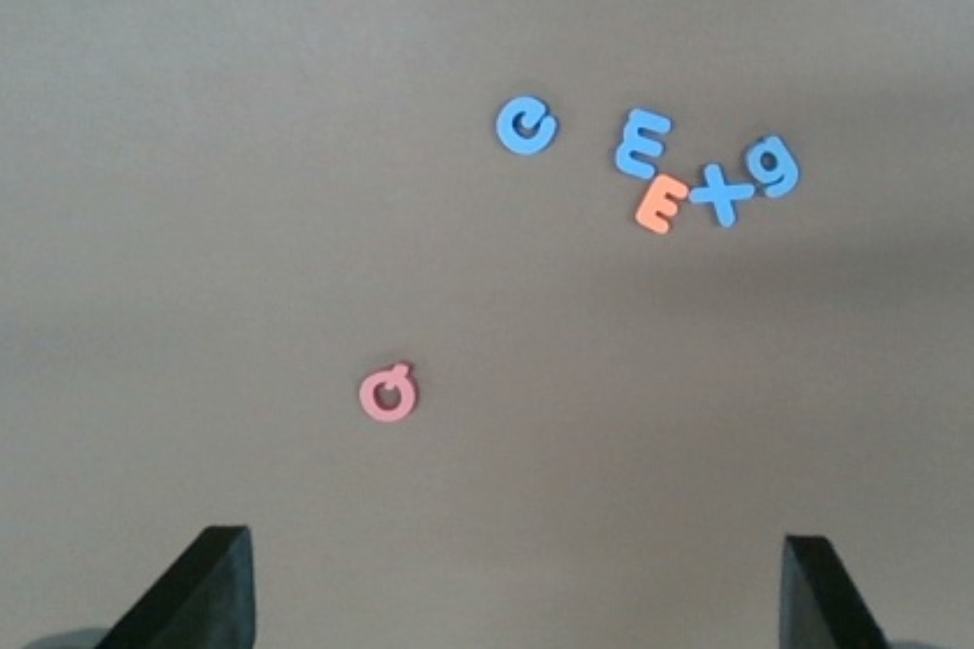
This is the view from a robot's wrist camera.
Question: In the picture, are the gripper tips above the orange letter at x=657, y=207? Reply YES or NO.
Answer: NO

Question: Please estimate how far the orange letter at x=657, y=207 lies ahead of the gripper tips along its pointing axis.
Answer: 363 millimetres

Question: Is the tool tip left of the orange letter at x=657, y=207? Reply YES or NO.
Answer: YES

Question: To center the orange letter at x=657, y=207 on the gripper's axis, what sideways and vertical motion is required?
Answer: right: 57 millimetres; up: 49 millimetres

